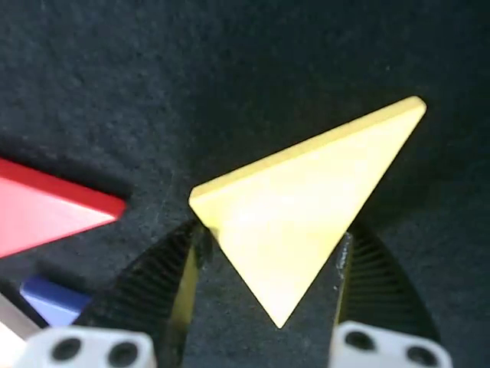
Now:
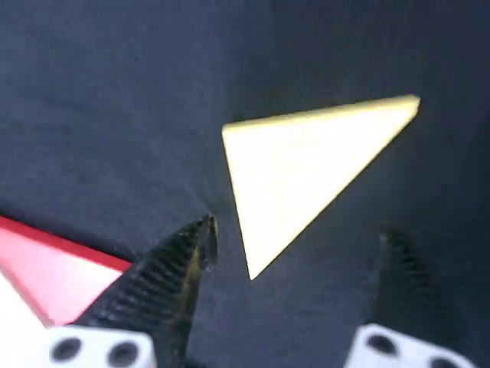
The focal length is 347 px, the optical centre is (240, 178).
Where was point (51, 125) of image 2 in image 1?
out of view
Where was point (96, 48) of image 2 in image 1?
out of view
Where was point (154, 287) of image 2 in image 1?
on the gripper
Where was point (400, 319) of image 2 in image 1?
on the gripper
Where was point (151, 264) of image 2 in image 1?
on the gripper
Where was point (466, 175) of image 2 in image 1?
out of view
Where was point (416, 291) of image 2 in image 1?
on the gripper
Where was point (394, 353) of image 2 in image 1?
on the gripper
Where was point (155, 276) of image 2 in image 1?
on the gripper
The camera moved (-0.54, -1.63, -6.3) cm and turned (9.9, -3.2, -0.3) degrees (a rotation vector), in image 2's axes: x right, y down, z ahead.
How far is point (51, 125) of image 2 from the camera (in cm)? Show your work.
Same point in image 1: out of view, so can't triangulate
Estimated depth ~ 14.1 cm
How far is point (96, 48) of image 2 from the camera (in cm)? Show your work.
Same point in image 1: out of view, so can't triangulate
Estimated depth ~ 12.6 cm
